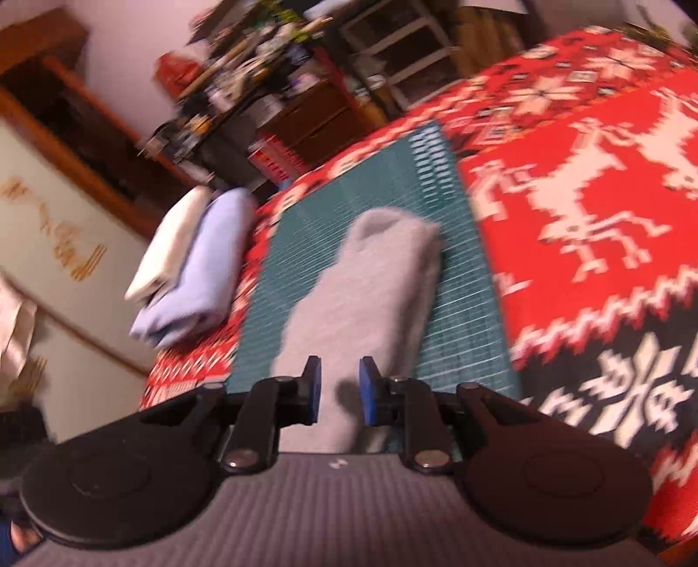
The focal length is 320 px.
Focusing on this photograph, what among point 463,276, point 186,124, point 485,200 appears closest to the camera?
point 463,276

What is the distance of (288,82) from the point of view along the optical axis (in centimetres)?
159.1

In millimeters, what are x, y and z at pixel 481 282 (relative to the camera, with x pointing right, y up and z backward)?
(100, 2, -207)

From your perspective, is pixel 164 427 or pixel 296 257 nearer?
pixel 164 427

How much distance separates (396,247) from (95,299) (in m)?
1.606

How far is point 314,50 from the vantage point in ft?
4.243

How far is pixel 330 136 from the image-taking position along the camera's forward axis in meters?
1.692

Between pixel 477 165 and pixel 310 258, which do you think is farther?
pixel 310 258

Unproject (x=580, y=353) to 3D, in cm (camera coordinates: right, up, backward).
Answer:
(13.1, -3.7, -13.5)

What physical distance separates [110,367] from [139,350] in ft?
0.642

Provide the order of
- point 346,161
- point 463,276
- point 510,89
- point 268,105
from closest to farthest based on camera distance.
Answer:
1. point 463,276
2. point 510,89
3. point 346,161
4. point 268,105

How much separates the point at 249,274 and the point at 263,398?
43.0cm

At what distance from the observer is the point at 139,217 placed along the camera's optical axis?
153.5 centimetres

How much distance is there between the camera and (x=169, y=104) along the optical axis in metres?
1.875

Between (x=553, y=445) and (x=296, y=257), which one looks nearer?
(x=553, y=445)

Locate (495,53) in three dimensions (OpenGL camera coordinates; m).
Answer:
(0.748, 1.089, -1.093)

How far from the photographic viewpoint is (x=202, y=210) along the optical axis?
561mm

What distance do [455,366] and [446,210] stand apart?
147mm

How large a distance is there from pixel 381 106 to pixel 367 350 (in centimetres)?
154.8

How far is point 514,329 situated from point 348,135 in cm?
171.9

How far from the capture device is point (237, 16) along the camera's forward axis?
1.415m

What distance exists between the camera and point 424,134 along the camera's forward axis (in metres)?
0.381

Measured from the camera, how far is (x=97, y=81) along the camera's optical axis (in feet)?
5.363
